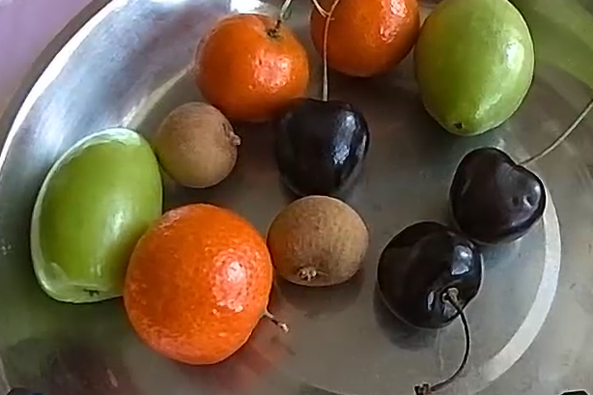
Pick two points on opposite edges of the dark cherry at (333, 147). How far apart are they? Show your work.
Actual size ~ 2.8 cm
Endpoints: (274, 147), (367, 147)
Apparent size = 367 - 274 = 93 px
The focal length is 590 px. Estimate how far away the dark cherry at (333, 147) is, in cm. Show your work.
Depth = focal length * actual size / apparent size = 590 * 2.8 / 93 = 17.8 cm
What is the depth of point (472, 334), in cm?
16.4
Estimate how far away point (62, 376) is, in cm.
14.9
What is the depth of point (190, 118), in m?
0.173
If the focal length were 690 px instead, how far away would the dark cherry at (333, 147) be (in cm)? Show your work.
Depth = focal length * actual size / apparent size = 690 * 2.8 / 93 = 20.8 cm
